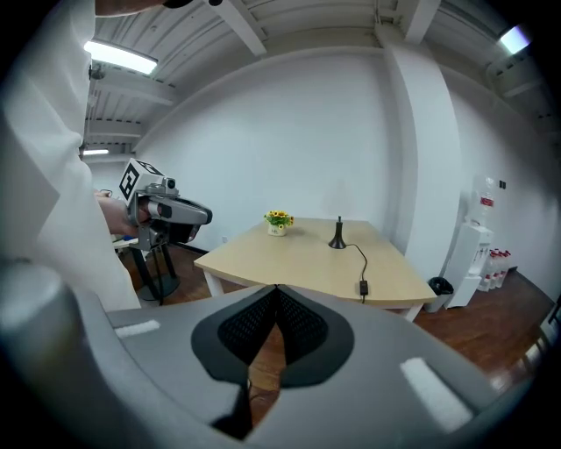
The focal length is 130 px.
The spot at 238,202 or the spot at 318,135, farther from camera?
spot at 238,202
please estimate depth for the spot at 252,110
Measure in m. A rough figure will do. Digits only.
1.2
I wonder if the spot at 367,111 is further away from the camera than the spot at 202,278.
No
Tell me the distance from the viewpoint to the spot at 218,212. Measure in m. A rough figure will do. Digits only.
1.7
